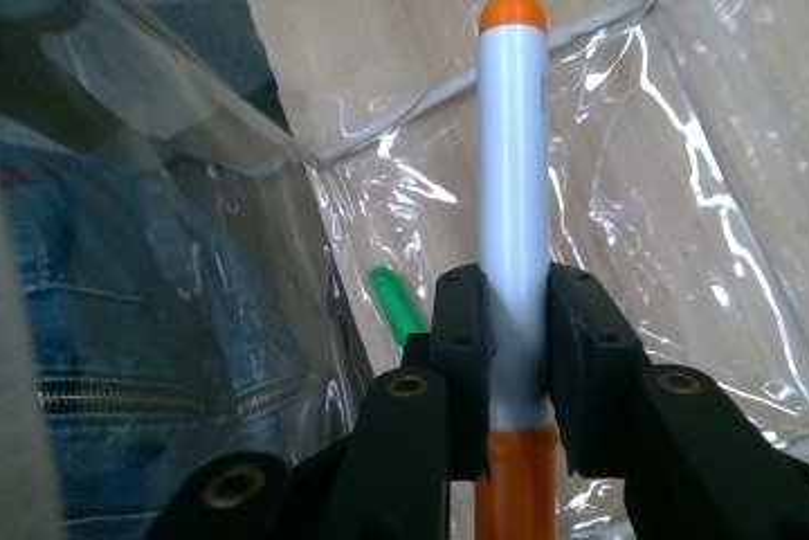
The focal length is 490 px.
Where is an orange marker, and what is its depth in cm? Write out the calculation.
Pixel: (513, 496)
Edges: (484, 270), (547, 270)
Size in pixels = 547 - 484 = 63 px
Physical size ≈ 1.4 cm
Distance = focal length · physical size / size in pixels = 490 · 1.4 / 63 = 10.9 cm
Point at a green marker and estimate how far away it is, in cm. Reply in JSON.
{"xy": [401, 311], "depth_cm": 24.7}
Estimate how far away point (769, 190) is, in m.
0.247
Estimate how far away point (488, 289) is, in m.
0.109
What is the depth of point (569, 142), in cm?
25.8
